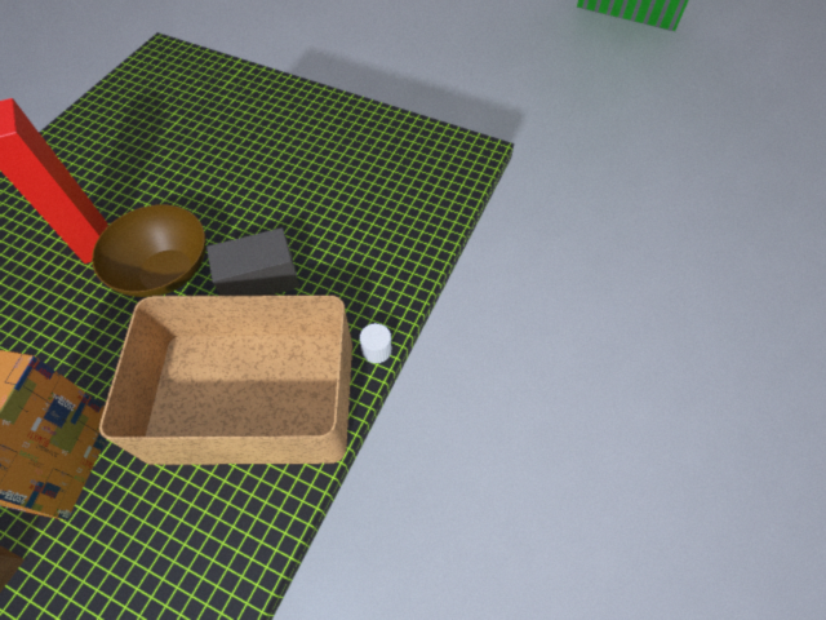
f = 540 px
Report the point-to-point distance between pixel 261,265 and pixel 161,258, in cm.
approximately 15 centimetres

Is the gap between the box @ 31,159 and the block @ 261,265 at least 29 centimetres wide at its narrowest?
no

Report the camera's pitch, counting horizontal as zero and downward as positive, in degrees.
approximately 59°

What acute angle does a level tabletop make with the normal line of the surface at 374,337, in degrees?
approximately 90°

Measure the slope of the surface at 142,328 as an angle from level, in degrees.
approximately 90°

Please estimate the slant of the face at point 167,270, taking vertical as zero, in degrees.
approximately 90°

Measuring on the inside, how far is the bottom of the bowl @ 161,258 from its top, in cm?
approximately 4 centimetres

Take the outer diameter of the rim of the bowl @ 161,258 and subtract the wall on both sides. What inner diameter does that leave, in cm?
approximately 12 centimetres

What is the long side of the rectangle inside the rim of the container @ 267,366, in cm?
approximately 19 centimetres

